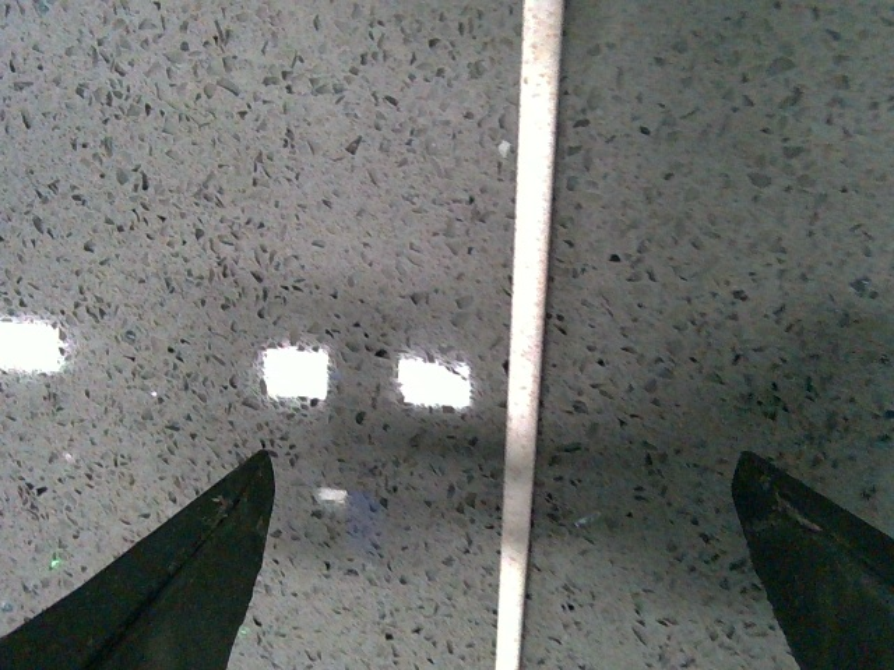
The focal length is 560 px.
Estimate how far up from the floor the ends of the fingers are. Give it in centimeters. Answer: 1.5
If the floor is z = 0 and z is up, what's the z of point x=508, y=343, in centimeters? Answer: 0.0
